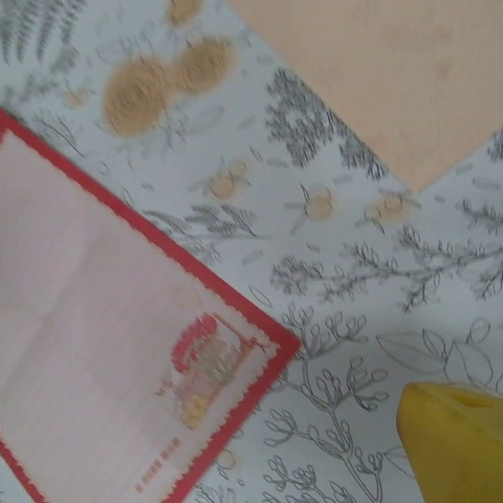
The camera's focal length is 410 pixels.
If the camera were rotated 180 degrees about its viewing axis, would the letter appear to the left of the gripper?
no
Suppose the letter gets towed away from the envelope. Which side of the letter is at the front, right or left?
left
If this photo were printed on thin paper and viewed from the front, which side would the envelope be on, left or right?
right
